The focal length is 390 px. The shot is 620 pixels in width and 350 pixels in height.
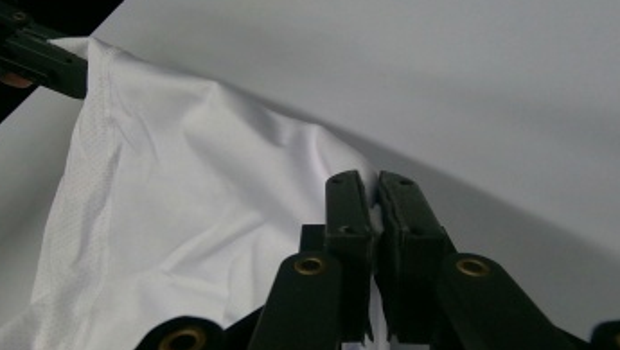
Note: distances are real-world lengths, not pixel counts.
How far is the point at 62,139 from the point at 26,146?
0.06 m

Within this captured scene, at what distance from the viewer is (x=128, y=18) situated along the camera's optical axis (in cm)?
43.0

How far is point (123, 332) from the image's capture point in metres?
0.19

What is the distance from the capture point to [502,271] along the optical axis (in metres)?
0.06

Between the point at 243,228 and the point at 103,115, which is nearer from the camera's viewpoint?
the point at 243,228

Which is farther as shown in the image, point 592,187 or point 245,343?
point 592,187

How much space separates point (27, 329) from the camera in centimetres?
20.7

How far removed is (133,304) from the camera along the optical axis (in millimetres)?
194

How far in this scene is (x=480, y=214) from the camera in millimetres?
144

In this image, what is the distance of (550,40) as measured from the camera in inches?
6.71

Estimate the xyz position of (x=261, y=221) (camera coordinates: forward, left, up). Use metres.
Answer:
(0.169, 0.020, -0.020)

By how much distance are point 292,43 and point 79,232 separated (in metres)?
0.17

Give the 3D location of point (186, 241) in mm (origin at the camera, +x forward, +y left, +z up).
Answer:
(189, 59, -32)

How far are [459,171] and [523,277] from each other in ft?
0.16

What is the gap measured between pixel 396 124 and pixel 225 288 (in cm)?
10.8

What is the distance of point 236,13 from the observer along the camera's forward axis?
320mm

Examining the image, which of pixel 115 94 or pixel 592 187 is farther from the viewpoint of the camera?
pixel 115 94

